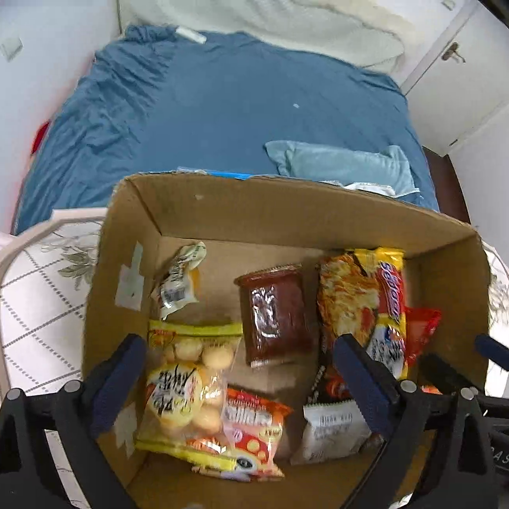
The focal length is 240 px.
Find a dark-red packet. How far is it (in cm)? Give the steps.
Position in the image: (273, 313)
Edges: (265, 269), (283, 358)
Apparent size = √((283 - 265)² + (358 - 269)²) = 91 px
True size ≈ 8.7 cm
Distance from the camera = focal length × true size / apparent size = 240 × 8.7 / 91 = 22.9 cm
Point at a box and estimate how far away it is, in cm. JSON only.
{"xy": [276, 207], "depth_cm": 16.9}
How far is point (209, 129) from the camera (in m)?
0.656
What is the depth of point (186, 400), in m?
0.159
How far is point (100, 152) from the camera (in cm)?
57.9
